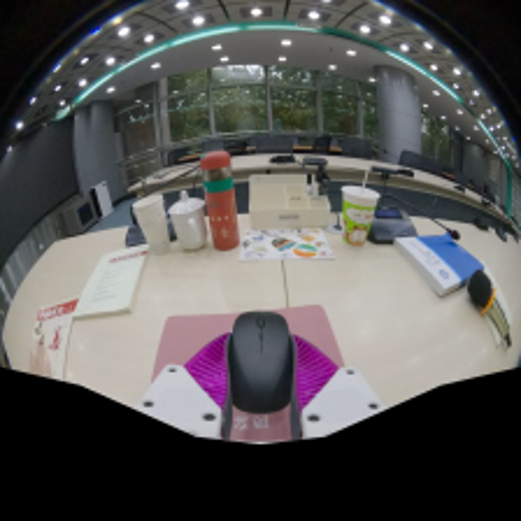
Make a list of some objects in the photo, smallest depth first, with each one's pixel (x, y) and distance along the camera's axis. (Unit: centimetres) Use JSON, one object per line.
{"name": "pink mouse pad", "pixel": [182, 340], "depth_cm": 27.5}
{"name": "white notepad", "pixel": [110, 289], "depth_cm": 35.7}
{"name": "red thermos bottle", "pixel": [217, 170], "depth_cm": 38.0}
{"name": "white paper cup", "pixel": [359, 203], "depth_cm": 38.7}
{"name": "white lidded mug", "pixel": [187, 217], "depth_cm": 42.3}
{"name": "white paper cup", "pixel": [152, 217], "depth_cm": 42.6}
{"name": "sticker sheet", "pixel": [289, 243], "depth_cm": 49.0}
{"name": "beige storage box", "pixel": [275, 201], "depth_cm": 55.5}

